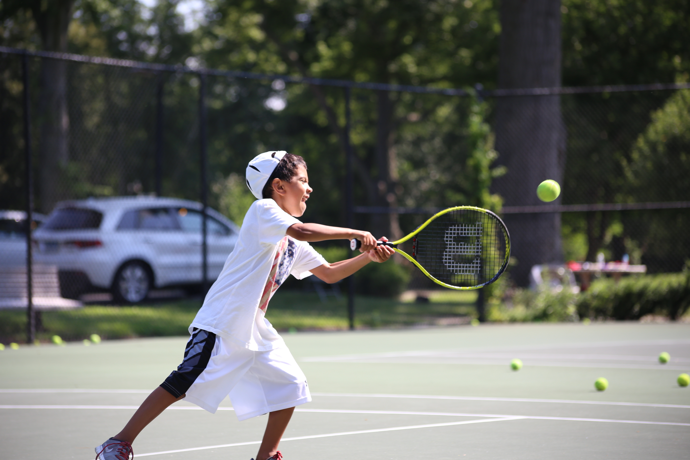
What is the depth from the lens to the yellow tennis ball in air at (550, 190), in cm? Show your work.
Edges: (536, 190), (560, 190)
Physical size parallel to the image plane: about 14.8 cm
Size in pixels = 560 - 536 = 24 px
Focal length: about 1540 px
Distance from the camera = focal length * physical size / size in pixels = 1540 * 14.8 / 24 = 949.7 cm
